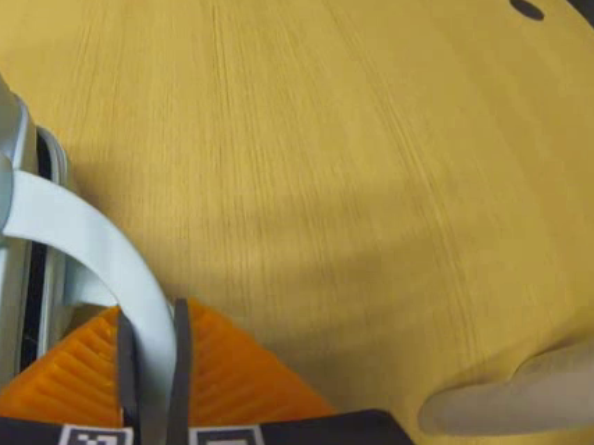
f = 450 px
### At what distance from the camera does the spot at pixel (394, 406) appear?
Maybe 10.2in.

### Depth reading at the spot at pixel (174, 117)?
12.6in, roughly.

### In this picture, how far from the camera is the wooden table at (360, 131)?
13.7in from the camera.

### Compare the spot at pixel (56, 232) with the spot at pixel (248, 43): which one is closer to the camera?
The nearer one is the spot at pixel (56, 232).

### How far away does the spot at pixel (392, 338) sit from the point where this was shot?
Approximately 11.0in.

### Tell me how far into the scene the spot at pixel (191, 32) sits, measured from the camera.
Roughly 14.6in.

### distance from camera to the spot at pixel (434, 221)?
About 12.7in from the camera.

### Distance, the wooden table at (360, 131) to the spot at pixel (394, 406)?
Estimated: 9.1in.

